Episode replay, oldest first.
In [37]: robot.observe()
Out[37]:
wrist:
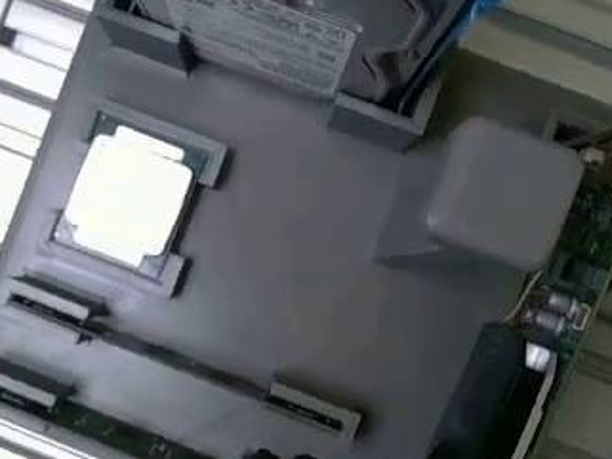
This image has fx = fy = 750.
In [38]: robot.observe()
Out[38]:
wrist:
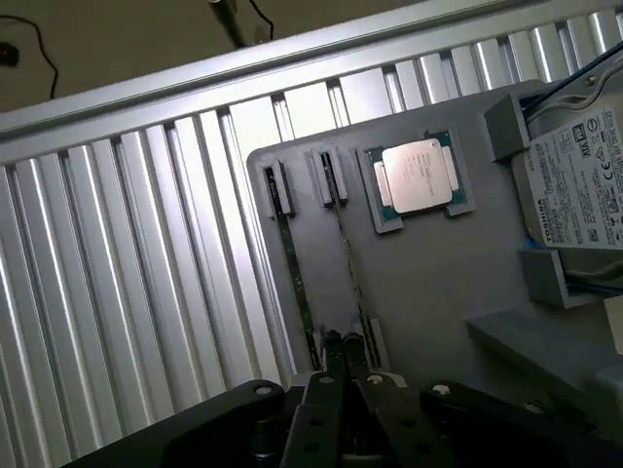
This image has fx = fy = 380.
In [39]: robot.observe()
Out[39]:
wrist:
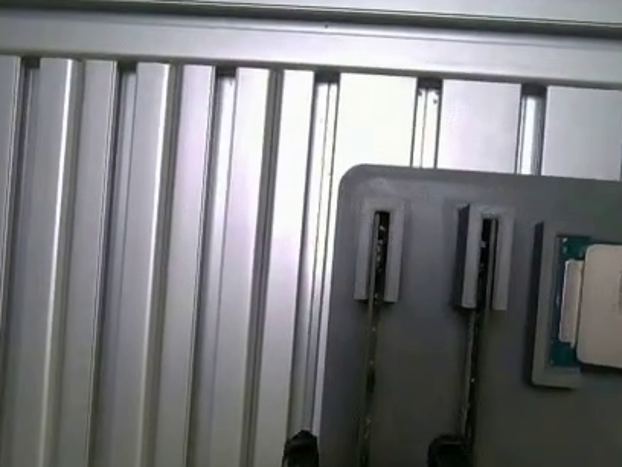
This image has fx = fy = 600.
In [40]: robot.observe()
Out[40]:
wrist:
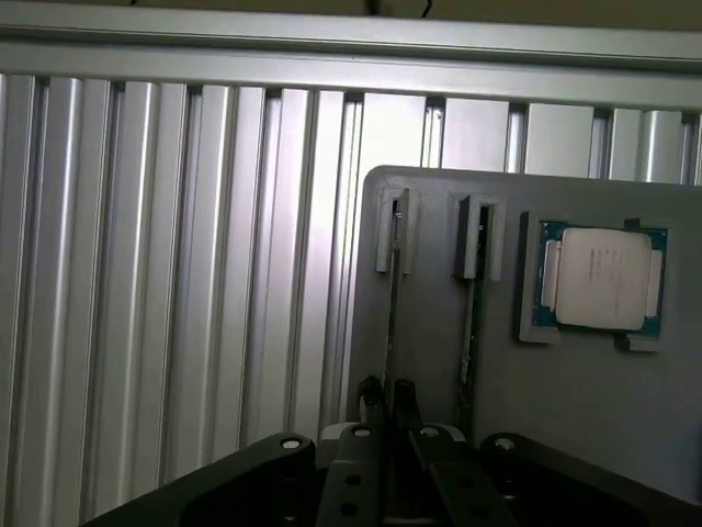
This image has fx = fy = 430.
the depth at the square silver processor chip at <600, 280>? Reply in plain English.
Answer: The image puts the square silver processor chip at <600, 280> at a depth of 0.182 metres.
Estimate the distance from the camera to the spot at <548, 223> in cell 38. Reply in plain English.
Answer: The spot at <548, 223> in cell 38 has a depth from the camera of 0.218 metres.
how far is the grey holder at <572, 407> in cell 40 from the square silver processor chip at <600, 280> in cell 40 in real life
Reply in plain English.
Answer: The distance from the square silver processor chip at <600, 280> in cell 40 to the grey holder at <572, 407> in cell 40 is 0.061 metres.
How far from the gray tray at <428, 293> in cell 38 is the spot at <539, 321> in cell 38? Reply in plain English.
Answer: The Euclidean distance from the spot at <539, 321> in cell 38 to the gray tray at <428, 293> in cell 38 measures 0.075 metres.
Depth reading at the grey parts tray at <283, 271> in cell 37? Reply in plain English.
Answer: The distance from the camera to the grey parts tray at <283, 271> in cell 37 is 0.304 metres.
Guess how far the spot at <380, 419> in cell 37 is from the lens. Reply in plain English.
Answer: From the lens, the spot at <380, 419> in cell 37 is about 0.301 metres away.
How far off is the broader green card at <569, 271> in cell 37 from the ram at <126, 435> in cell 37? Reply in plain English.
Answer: Between the ram at <126, 435> in cell 37 and the broader green card at <569, 271> in cell 37, the distance is 0.170 metres.
